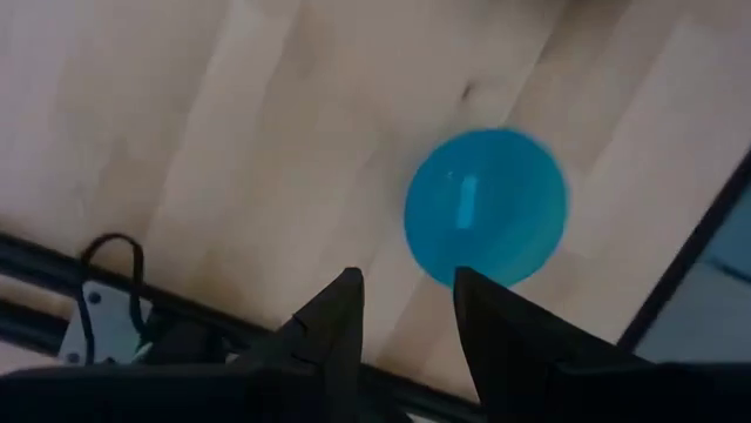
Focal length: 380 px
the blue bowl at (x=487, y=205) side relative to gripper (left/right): Right
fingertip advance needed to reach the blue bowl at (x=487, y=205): 19.1 centimeters
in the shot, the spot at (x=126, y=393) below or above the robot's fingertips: Below
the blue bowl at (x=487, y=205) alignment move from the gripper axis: Right: 7.6 centimeters, down: 4.0 centimeters
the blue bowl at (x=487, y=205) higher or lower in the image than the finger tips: Higher
